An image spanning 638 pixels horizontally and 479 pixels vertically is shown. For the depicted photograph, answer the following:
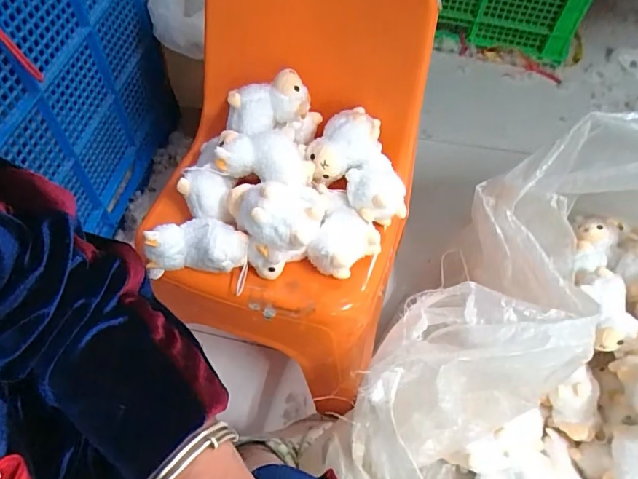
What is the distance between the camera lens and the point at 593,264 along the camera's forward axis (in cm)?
79.5

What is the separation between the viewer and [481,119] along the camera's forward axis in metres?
1.32

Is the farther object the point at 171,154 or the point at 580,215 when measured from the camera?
the point at 171,154

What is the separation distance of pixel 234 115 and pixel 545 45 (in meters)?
1.03

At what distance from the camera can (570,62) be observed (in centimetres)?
131.7

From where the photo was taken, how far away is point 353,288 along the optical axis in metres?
0.56

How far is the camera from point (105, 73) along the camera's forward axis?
0.81m

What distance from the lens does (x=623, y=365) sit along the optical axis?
71.3 centimetres

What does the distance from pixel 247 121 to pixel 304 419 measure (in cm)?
47.9

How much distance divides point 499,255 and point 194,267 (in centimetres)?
45.8

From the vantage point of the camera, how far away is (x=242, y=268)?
0.54 meters

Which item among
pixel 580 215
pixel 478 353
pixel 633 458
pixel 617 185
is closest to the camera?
pixel 478 353

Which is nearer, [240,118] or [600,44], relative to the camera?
[240,118]

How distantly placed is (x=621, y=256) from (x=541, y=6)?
2.451ft

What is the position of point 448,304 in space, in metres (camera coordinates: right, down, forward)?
(0.170, 0.088, 0.653)

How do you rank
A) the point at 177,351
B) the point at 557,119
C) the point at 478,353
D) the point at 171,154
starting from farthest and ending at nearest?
the point at 557,119 > the point at 171,154 > the point at 478,353 > the point at 177,351

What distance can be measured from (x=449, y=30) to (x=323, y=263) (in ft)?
3.28

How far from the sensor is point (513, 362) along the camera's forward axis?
566mm

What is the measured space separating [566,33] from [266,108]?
1028 millimetres

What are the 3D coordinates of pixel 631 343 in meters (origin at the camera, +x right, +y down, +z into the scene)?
(0.424, 0.143, 0.696)

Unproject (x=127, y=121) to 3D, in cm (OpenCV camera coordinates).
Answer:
(-40.3, -24.9, 93.9)

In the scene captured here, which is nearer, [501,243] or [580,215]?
[501,243]

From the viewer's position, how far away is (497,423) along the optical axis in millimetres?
676
